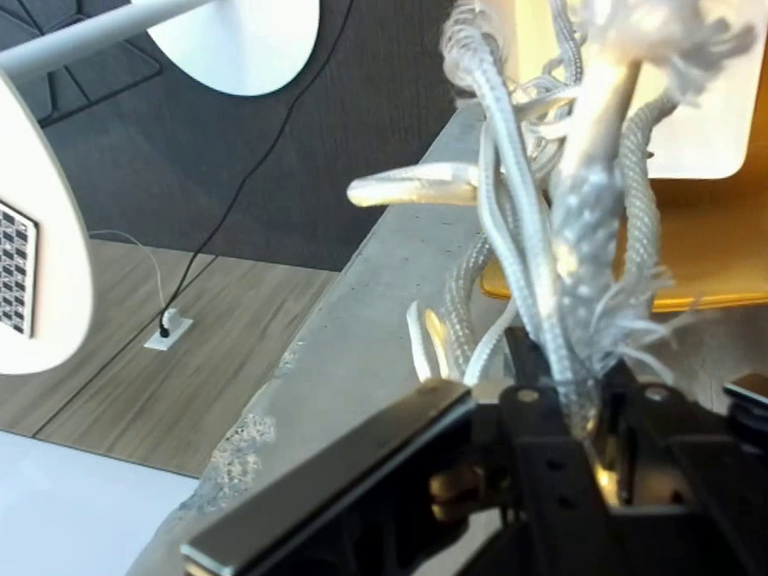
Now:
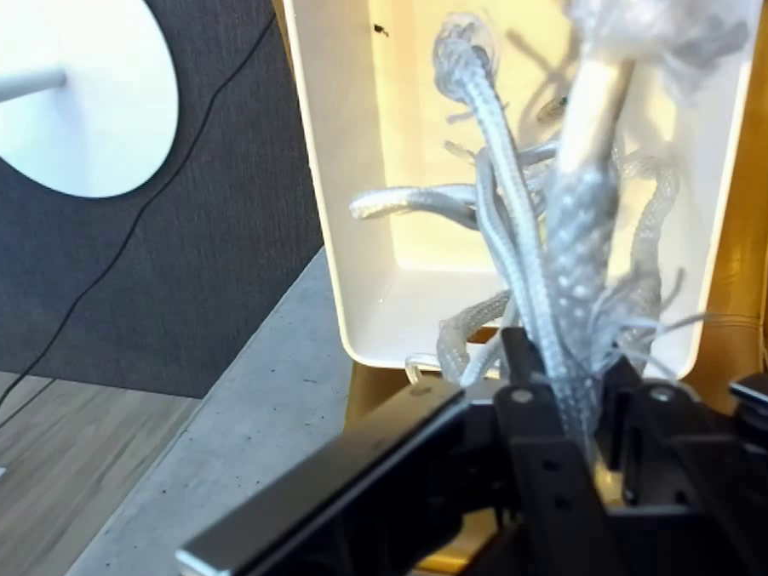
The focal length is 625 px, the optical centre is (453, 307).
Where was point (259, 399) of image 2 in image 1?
[412, 232]
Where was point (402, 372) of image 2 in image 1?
hidden
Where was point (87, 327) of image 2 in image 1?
[243, 211]
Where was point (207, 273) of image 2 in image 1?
[341, 160]
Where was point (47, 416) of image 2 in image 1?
[217, 283]
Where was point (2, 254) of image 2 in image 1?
[176, 149]
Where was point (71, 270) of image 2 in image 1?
[231, 161]
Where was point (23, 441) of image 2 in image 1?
[202, 301]
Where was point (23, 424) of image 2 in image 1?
[200, 289]
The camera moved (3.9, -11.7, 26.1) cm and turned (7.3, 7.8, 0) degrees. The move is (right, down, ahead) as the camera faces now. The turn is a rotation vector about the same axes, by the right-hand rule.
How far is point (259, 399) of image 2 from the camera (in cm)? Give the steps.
In image 1: (412, 232)
Lens distortion: small
With the camera's turn undone = (412, 232) rotated by (-7.3, -7.8, 0) degrees = (326, 311)
Disparity in y = 311 - 399 = -88 px
Pixels from centre = 311 - 307 = 4 px
Depth = (focal length * move down - pixels from centre * move ahead) / disparity = (625 * (-11.7) - 4 * 26.1) / (-88) = (-7312.5 - 104.4) / (-88) = -7416.9 / (-88) = 84.3 cm
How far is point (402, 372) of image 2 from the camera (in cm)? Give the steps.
In image 1: hidden, so can't triangulate
Depth: about 65.5 cm
